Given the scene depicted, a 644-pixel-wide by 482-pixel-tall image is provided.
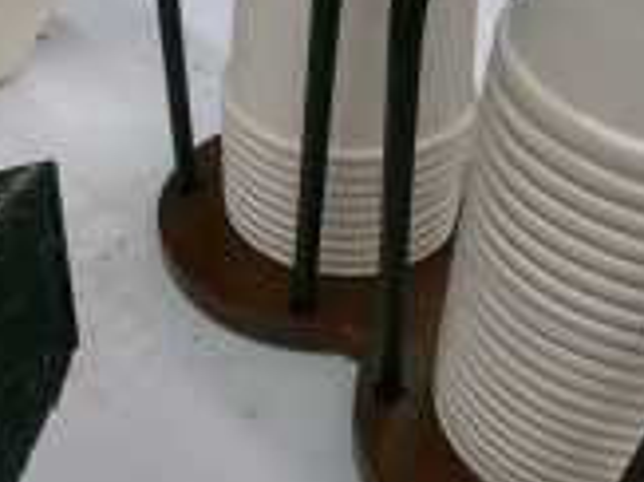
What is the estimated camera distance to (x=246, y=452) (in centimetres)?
21.9

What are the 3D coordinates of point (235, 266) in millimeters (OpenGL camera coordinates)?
(-26, -8, -254)

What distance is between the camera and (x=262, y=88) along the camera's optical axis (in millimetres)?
224

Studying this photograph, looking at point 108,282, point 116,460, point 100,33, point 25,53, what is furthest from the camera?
point 100,33

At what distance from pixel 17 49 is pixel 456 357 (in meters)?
0.231

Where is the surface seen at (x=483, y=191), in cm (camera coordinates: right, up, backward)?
(3.1, 1.0, -16.9)

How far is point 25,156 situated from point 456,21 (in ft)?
0.556

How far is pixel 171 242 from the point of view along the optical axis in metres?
0.261

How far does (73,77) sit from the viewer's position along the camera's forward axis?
351 millimetres

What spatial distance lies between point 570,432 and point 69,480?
0.395 ft

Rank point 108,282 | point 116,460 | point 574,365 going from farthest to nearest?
point 108,282, point 116,460, point 574,365

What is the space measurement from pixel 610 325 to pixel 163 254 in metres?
0.148

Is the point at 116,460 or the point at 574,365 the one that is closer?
the point at 574,365

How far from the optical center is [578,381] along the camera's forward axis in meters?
0.167

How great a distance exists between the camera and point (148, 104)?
13.32 inches

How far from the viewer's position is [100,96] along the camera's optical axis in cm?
34.2

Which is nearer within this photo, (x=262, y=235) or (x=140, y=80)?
(x=262, y=235)

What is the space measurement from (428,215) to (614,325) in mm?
99

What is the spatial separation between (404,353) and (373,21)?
8.6 cm

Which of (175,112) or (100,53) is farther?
(100,53)

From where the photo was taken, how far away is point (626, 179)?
0.454ft

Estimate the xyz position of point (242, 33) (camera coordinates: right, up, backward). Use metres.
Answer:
(-0.021, 0.054, -0.224)

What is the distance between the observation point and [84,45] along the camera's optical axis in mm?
372
